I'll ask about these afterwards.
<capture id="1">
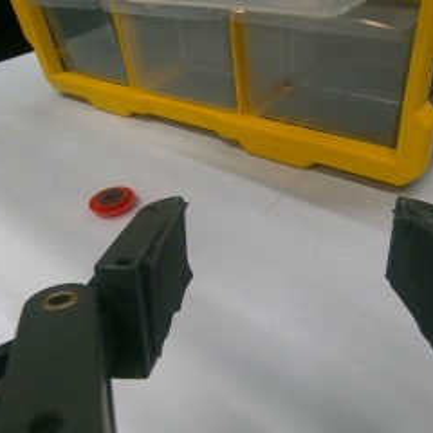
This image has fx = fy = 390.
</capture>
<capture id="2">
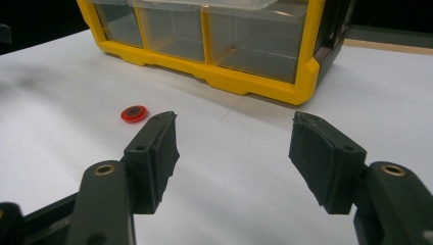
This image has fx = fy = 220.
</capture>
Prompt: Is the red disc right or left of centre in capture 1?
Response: Left.

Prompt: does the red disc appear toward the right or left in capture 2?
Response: Left.

